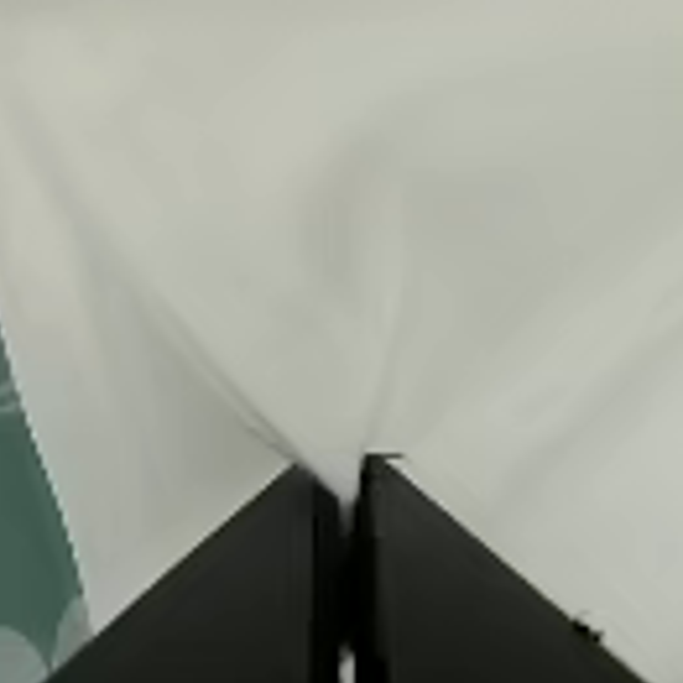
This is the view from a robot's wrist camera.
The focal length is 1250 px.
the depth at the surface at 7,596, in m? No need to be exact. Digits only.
0.26
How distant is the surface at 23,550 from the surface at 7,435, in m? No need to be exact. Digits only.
0.03
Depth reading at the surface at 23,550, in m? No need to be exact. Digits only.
0.26
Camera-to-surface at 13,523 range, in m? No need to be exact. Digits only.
0.26
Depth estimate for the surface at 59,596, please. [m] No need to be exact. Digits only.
0.27
